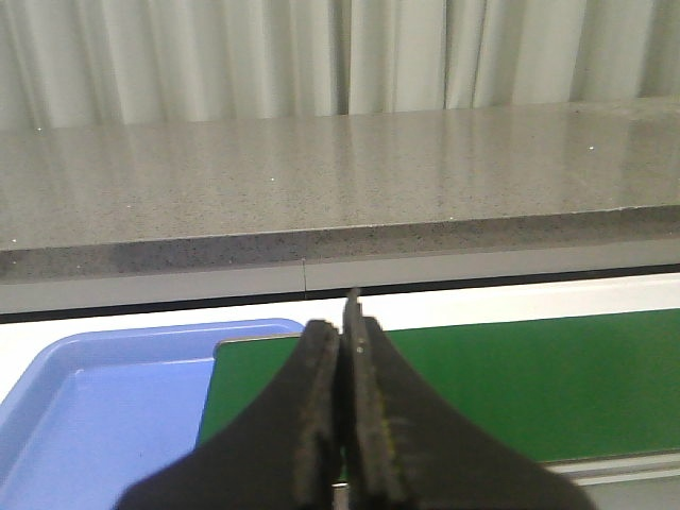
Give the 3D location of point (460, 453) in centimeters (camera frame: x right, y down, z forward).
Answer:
(1.5, 2.8, 6.7)

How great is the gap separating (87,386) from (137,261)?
0.486ft

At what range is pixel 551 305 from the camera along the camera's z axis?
1.966ft

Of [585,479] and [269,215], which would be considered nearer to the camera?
[585,479]

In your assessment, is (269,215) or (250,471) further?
(269,215)

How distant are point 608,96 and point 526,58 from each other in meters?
0.229

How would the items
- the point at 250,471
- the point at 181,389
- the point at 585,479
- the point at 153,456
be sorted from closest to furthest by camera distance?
the point at 250,471 < the point at 585,479 < the point at 153,456 < the point at 181,389

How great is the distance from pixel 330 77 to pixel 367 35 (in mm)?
117

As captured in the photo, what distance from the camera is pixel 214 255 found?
0.605 m

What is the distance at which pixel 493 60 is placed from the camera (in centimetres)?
117.3

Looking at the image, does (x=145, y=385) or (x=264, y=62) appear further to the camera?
(x=264, y=62)

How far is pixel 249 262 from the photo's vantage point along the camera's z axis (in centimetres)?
61.4

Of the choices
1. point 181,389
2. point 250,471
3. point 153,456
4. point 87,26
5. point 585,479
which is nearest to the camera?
point 250,471

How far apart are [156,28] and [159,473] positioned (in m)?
1.208

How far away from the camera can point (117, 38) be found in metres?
1.089

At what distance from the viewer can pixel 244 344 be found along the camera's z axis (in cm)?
44.8

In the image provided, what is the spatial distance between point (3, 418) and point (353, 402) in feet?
1.522

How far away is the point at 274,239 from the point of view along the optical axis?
1.974ft

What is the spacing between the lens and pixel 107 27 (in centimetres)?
107.2

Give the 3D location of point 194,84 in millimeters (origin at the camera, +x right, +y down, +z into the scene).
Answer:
(-318, -320, 1139)

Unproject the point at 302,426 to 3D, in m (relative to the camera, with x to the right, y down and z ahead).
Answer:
(-0.005, 0.028, 0.074)

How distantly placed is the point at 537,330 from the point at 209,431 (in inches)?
10.84

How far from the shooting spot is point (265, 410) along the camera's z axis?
0.079m
